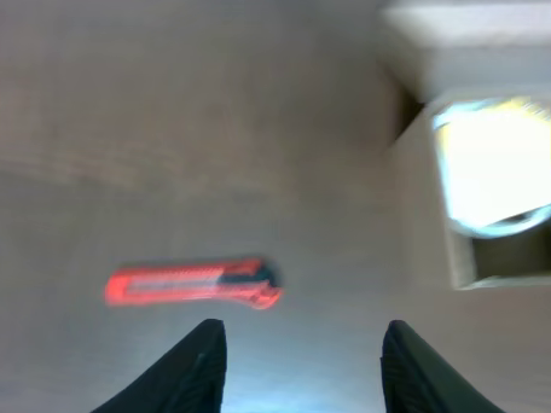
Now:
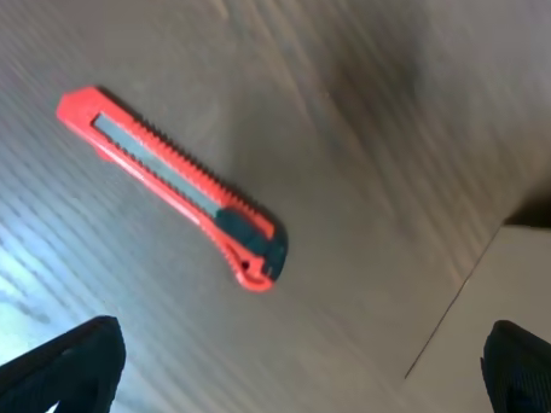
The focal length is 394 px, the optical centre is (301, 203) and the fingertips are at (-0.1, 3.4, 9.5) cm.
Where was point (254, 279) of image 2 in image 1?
[268, 296]
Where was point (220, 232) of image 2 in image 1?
[227, 290]
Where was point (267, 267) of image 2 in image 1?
[272, 282]
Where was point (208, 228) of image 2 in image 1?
[219, 296]
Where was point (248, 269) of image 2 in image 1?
[258, 298]
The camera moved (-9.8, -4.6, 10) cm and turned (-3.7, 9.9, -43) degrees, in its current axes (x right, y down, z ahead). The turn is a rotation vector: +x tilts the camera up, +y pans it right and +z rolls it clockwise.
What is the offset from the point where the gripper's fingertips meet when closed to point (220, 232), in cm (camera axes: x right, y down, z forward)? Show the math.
Same point in image 1: (227, 290)
Lens distortion: small
Without the rotation = (227, 290) rotated by (3.7, -9.9, 43) degrees = (127, 168)
Parallax in x = 127 − 220 = -93 px
Pixels from centre = 127 − 301 = -174 px
Depth = (focal length × move right − pixels from centre × move ahead) ÷ parallax = (394 × (-9.8) − (-174) × 10) ÷ (-93) = (-3861.2 − (-1740)) ÷ (-93) = -2121.2 ÷ (-93) = 22.8 cm
Right of the camera = (x − centre x) × depth ÷ focal length = (220 − 301) × 22.8 ÷ 394 = -4.7 cm
Down from the camera = (y − centre y) × depth ÷ focal length = (232 − 203) × 22.8 ÷ 394 = 1.7 cm
From the fingertips = (right, down, depth) − fingertips = (-4.7, 1.7, 22.8) − (-0.1, 3.4, 9.5) = (-4.6, -1.7, 13.3) cm
Would the fingertips close on that exact spot? no
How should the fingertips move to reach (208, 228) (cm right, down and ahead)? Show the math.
Same point in image 1: (219, 296)
Lens distortion: small
Without the rotation = (219, 296) rotated by (3.7, -9.9, 43) degrees = (116, 166)
Parallax in x = 116 − 208 = -92 px
Pixels from centre = 116 − 301 = -185 px
Depth = (focal length × move right − pixels from centre × move ahead) ÷ parallax = (394 × (-9.8) − (-185) × 10) ÷ (-92) = (-3861.2 − (-1850)) ÷ (-92) = -2011.2 ÷ (-92) = 21.9 cm
Right of the camera = (x − centre x) × depth ÷ focal length = (208 − 301) × 21.9 ÷ 394 = -5.2 cm
Down from the camera = (y − centre y) × depth ÷ focal length = (228 − 203) × 21.9 ÷ 394 = 1.4 cm
From the fingertips = (right, down, depth) − fingertips = (-5.2, 1.4, 21.9) − (-0.1, 3.4, 9.5) = (-5.1, -2.0, 12.4) cm
Would the fingertips close on that exact spot? no
